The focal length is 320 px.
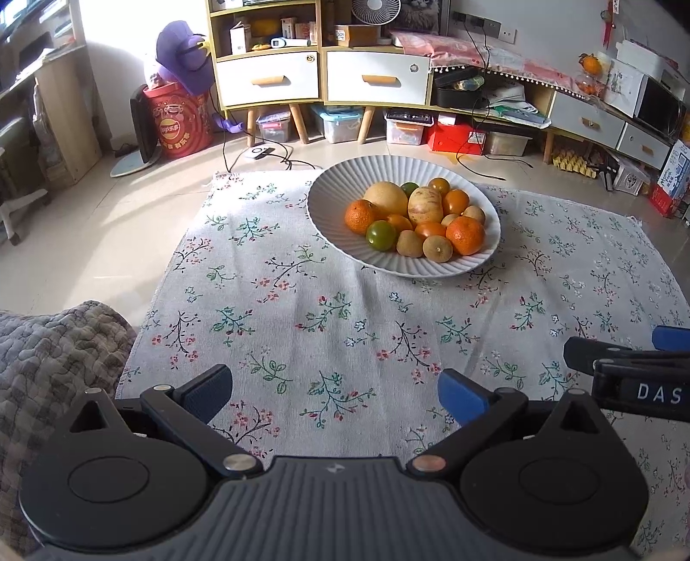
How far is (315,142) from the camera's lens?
117.0cm

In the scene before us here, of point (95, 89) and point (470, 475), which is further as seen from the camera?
point (95, 89)

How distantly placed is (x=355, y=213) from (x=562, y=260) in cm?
26.3

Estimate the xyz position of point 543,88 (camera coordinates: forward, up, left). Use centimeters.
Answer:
(87.8, 82.7, -83.3)

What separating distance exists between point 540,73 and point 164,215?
146.8cm

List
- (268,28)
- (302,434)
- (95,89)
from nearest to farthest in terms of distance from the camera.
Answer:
(302,434)
(268,28)
(95,89)

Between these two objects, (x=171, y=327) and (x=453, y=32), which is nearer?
(x=171, y=327)

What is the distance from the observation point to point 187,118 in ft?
3.432

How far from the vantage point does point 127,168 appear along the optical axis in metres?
1.118

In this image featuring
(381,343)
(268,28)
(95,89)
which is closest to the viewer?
(381,343)

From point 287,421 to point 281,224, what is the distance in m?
0.215

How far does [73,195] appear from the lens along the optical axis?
42.56 inches

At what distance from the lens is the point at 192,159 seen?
3.736 ft

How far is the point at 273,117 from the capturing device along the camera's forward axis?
1078 millimetres

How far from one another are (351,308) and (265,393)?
0.104 m

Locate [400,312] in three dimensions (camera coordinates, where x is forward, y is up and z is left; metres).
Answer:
(0.280, -0.015, -0.058)

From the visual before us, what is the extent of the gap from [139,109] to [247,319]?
119.5cm

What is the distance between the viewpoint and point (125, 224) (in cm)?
89.5

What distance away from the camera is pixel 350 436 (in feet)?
0.699

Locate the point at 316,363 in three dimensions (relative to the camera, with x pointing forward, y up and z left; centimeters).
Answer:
(24.6, -5.3, 1.5)

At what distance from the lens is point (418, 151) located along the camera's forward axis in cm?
112.5

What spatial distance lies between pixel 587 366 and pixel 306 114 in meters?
1.249

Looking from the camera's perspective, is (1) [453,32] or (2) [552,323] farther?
(1) [453,32]
